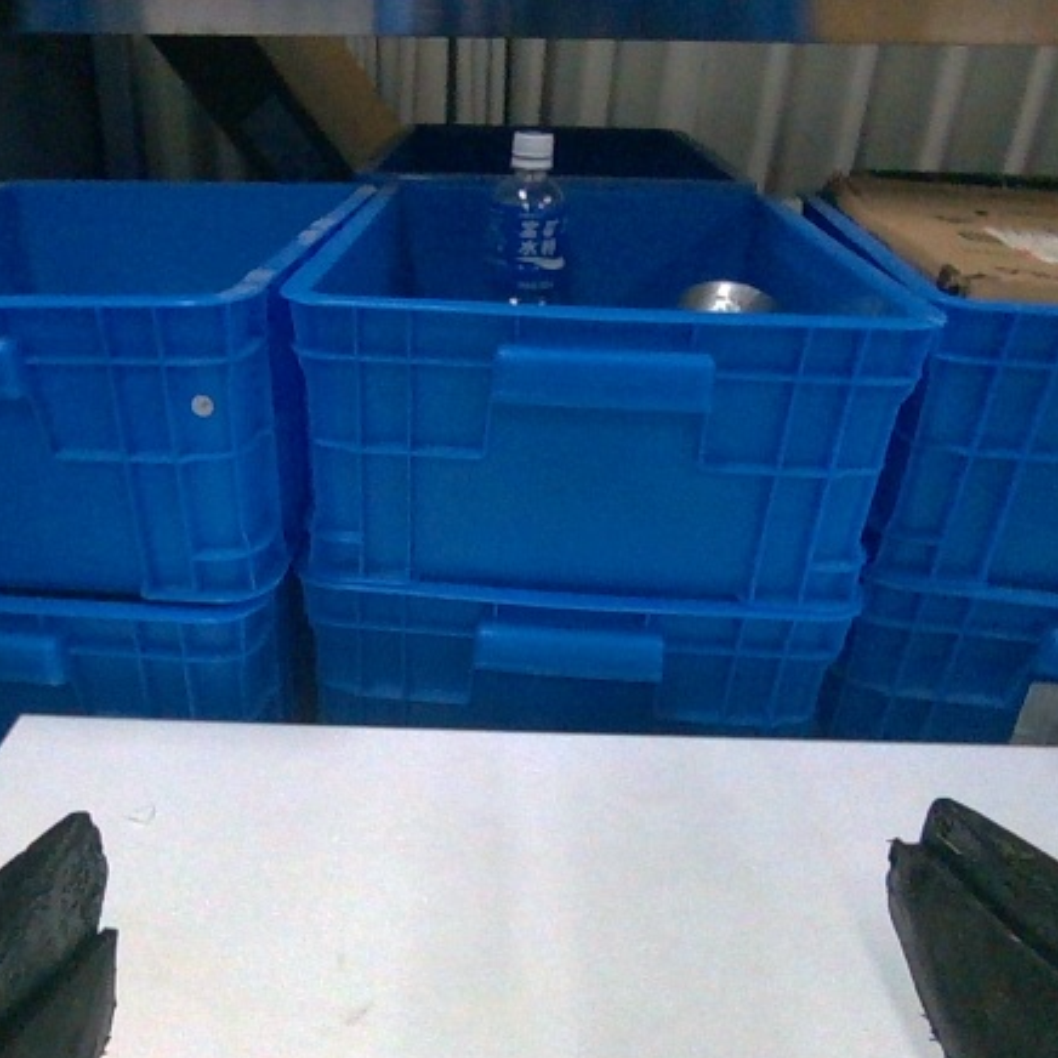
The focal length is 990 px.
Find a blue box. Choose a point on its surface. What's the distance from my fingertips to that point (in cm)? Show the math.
Where the fingertips would meet: pixel (511, 826), depth ~ 10.0 cm
Blue box: pixel (617, 445), depth ~ 49.4 cm
Forward = object depth - fingertip depth = 49.4 - 10.0 = 39.4 cm
Right of the fingertips ~ 8.7 cm
Down from the fingertips ~ -10.3 cm
Straight-line distance = sqrt(forward**2 + right**2 + down**2) = sqrt(39.4**2 + 8.7**2 + (-10.3)**2) = 41.6 cm
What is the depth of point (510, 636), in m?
0.542
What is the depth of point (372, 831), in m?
0.459
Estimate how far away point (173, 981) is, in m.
0.387
